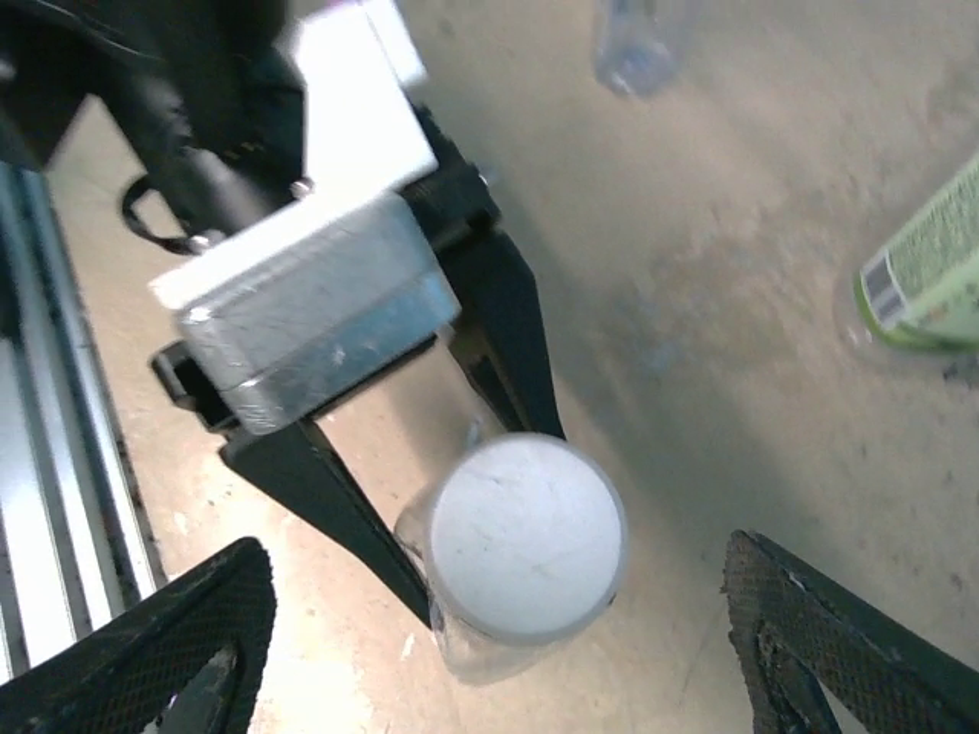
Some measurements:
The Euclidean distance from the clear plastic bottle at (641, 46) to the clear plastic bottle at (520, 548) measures 354 millimetres.
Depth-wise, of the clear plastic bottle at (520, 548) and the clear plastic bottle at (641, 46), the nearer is the clear plastic bottle at (520, 548).
